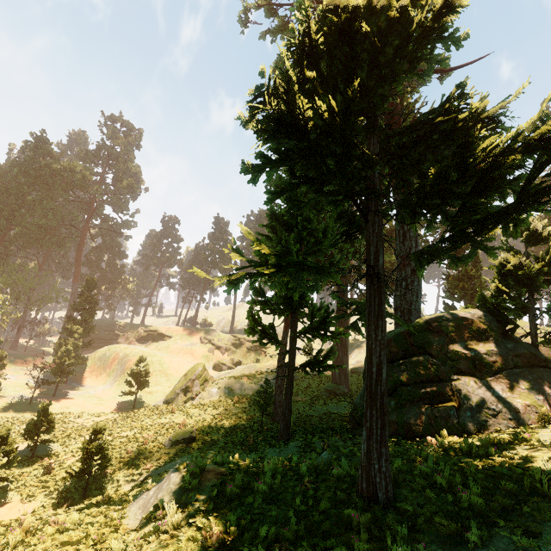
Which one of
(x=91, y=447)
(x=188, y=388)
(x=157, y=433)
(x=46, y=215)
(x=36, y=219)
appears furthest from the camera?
(x=46, y=215)

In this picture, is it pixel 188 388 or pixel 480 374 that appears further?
pixel 188 388

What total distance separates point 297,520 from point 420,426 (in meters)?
8.51

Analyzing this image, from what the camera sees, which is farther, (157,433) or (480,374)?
(157,433)

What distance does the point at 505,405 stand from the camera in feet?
34.4

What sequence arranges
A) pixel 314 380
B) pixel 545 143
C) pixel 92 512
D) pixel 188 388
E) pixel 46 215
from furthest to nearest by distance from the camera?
pixel 46 215 > pixel 314 380 > pixel 188 388 > pixel 92 512 > pixel 545 143

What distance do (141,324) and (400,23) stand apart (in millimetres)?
75456

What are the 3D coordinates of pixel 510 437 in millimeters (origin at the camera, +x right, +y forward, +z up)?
(7784, 9141, -5384)

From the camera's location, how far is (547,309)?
12.3 metres

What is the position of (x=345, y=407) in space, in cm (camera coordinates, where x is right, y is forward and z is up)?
(617, 2422, -1162)

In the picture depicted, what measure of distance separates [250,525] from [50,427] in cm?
2103

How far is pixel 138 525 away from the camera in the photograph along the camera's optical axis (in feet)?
24.3

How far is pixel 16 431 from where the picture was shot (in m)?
24.3

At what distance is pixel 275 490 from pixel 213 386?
90.7 ft

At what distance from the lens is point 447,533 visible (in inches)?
197

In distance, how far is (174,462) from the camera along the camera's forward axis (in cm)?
1589

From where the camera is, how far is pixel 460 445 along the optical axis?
330 inches

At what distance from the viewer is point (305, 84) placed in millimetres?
6223

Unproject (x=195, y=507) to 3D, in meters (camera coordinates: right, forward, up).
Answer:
(-2.01, 6.95, -5.85)

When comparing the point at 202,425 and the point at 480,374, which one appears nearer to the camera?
the point at 480,374

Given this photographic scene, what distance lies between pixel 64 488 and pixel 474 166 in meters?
23.2

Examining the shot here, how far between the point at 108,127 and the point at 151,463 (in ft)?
232

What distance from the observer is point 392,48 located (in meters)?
7.64
